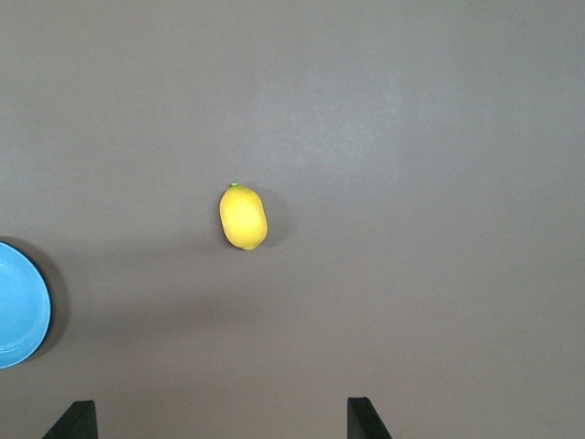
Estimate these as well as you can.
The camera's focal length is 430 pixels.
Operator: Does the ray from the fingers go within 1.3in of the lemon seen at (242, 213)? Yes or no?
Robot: No
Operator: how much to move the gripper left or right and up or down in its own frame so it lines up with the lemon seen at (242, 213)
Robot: 0.004m right and 0.060m up
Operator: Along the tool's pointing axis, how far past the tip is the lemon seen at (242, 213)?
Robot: Approx. 0.402m
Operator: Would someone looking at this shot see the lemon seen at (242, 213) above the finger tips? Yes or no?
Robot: Yes
